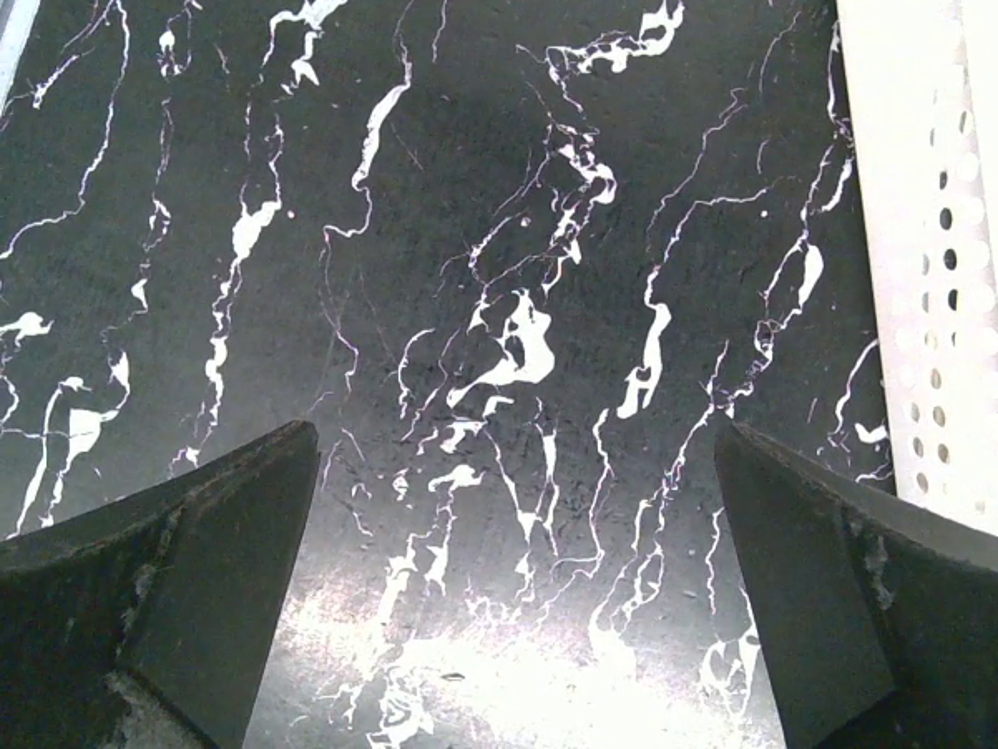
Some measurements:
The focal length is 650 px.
Question: What is the separation between the fingertips and the white slotted storage basket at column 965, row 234 in inches? Leave out the unit.
Answer: 8.9

